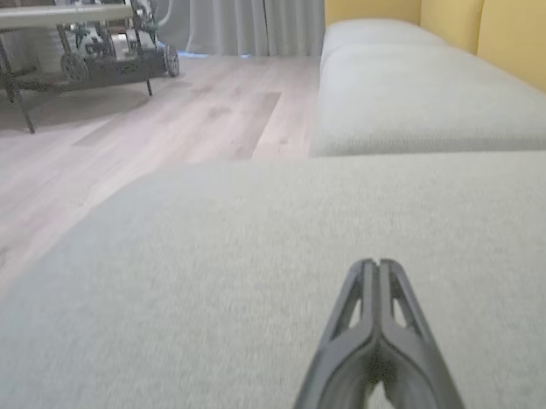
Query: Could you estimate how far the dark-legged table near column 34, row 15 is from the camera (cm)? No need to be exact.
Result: Approximately 197 cm
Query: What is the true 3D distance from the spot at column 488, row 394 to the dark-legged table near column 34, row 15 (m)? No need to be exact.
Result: Approximately 2.21 m
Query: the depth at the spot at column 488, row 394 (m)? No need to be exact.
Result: Approximately 0.21 m
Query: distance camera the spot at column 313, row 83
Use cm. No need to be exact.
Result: Approximately 274 cm
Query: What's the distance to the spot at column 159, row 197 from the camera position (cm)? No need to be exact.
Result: Approximately 49 cm
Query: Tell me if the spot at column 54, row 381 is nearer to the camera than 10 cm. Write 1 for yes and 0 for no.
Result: 0
